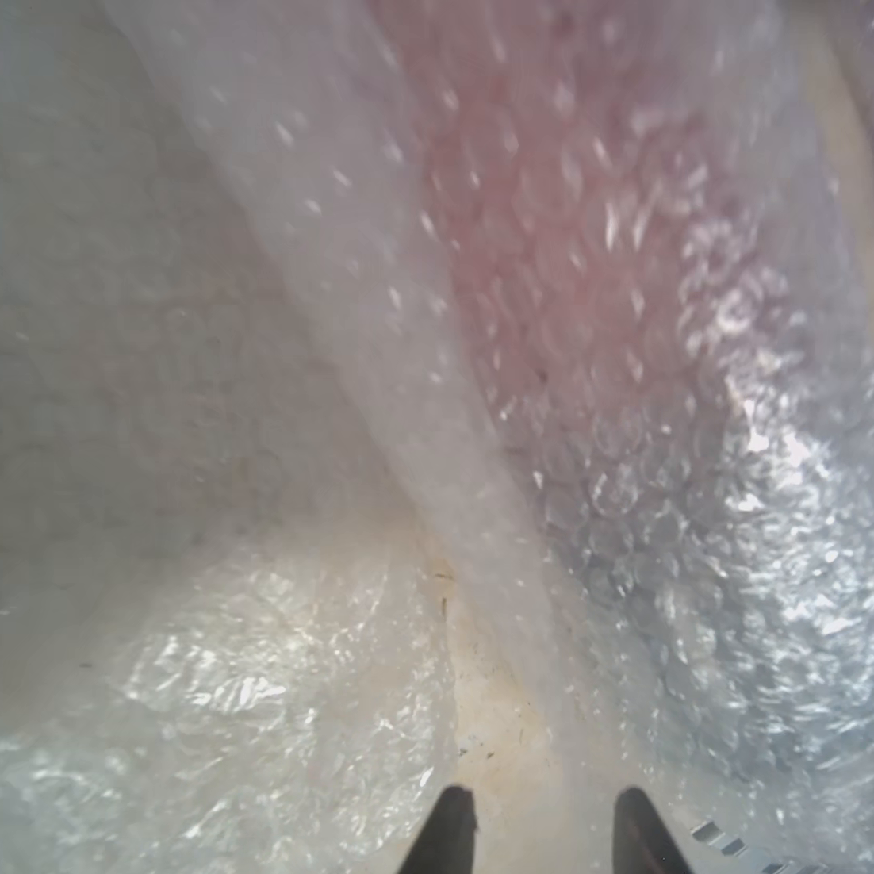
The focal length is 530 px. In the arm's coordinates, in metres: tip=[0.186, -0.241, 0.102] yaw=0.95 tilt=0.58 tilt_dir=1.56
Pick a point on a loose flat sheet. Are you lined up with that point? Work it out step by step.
Loose flat sheet: pixel (203, 700)
Going straight down, the gripper lands at: (390, 616)
Error right in the picture ≈ -0.053 m
Error up in the picture ≈ -0.013 m
Picture right, in the arm's axes = (cos(yaw), sin(yaw)) = (cos(0.95), sin(0.95)) = (0.582, 0.813)
Picture up, in the arm's axes = (-sin(yaw), cos(yaw)) = (-0.813, 0.582)
Move = error right · picture right + error up · picture up = -0.053 · (0.582, 0.813) + (-0.013) · (-0.813, 0.582) = (-0.020, -0.051) m
New position = tip + move = (0.186, -0.241) + (-0.020, -0.051) = (0.166, -0.292) m
Length of the move = √((-0.020)² + (-0.051)²) = 0.055 m
Lined up (within 0.02 m)? 0.055 ≥ 0.02, so no
